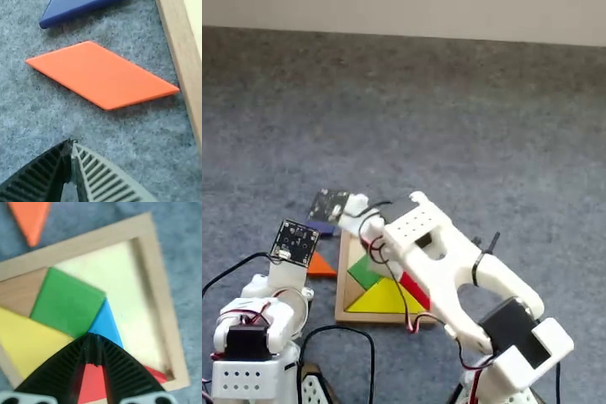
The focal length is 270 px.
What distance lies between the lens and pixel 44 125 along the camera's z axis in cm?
13.5

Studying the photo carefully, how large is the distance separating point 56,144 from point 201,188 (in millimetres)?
72

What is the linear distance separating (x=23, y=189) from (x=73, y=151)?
1.19 inches

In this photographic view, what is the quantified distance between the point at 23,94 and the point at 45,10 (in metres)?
0.044

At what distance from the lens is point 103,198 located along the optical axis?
3.51 inches

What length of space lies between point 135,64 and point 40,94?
0.050m

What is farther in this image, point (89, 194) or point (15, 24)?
point (15, 24)

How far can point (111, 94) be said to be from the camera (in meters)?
0.124

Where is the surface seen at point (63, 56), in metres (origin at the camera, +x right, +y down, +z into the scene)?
(-0.018, -0.021, 0.127)

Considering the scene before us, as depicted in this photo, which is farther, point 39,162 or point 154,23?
point 154,23

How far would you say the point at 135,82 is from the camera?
0.123 meters

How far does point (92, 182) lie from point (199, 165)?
0.057 meters

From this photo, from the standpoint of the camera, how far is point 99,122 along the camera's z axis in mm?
133

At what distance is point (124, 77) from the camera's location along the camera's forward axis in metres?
0.124

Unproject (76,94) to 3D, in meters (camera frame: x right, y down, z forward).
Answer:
(-0.013, -0.004, 0.134)

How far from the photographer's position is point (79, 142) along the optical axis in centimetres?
13.3

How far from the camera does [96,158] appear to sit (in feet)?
0.362

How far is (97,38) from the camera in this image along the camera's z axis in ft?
0.445

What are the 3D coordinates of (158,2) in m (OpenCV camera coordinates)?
(0.027, -0.046, 0.129)

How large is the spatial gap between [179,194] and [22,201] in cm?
7.5
